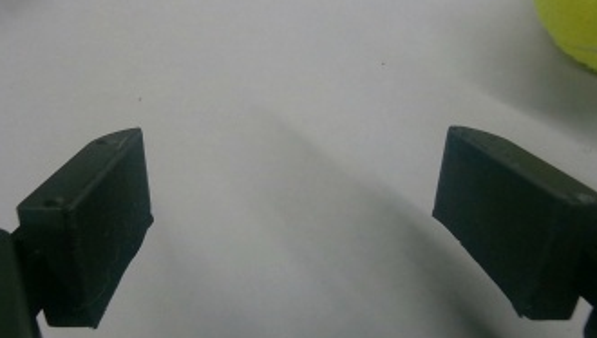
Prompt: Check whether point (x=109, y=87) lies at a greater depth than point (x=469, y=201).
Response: Yes.

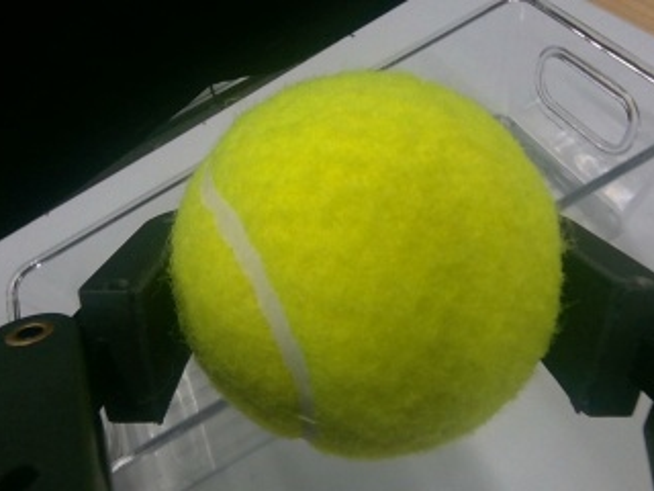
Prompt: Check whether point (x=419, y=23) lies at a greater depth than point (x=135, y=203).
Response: Yes.

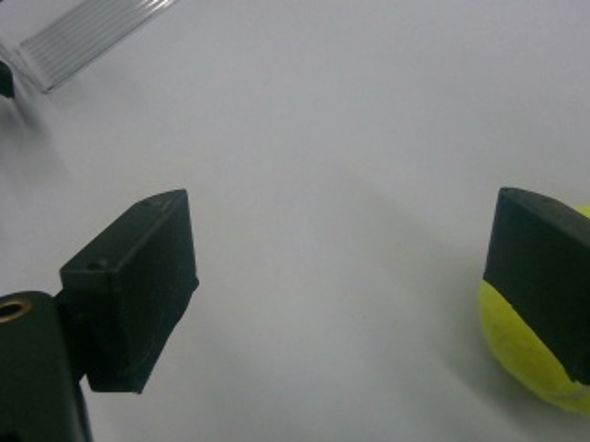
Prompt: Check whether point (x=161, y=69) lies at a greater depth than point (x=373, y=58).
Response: Yes.

